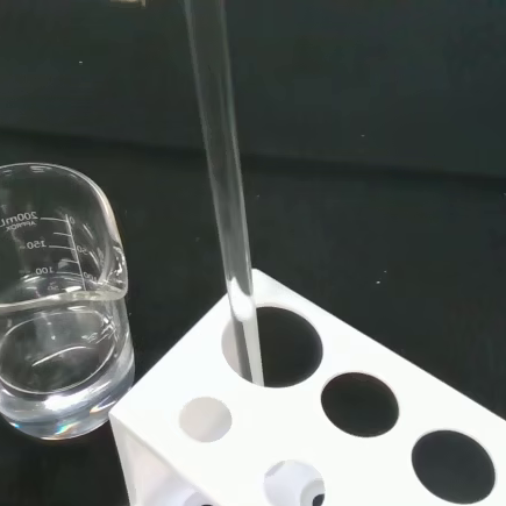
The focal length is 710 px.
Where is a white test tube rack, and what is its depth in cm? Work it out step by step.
Position in the image: (227, 447)
Opposite edges: (111, 414), (493, 414)
Apparent size = 493 - 111 = 382 px
True size ≈ 10.6 cm
Depth = focal length * true size / apparent size = 710 * 10.6 / 382 = 19.7 cm
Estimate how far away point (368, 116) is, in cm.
40.7
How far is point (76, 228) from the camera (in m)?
0.277
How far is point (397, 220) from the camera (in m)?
0.360
